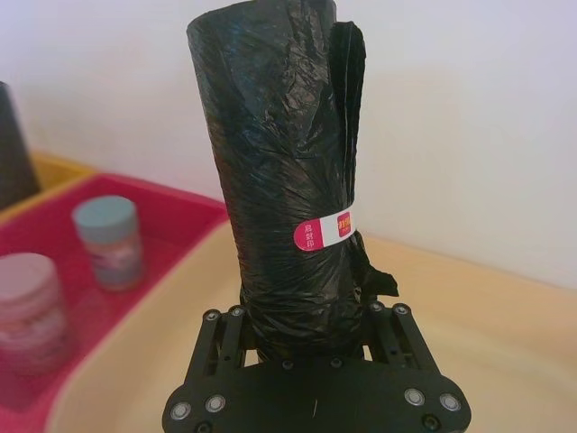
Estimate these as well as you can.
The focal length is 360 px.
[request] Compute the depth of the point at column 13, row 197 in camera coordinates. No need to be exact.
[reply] 37 centimetres
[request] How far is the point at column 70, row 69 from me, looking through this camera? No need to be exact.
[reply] 36 centimetres
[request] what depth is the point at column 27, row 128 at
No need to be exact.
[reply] 44 centimetres
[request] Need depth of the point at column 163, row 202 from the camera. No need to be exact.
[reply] 37 centimetres
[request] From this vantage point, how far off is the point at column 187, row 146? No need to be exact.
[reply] 35 centimetres
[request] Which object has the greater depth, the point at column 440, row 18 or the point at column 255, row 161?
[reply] the point at column 440, row 18
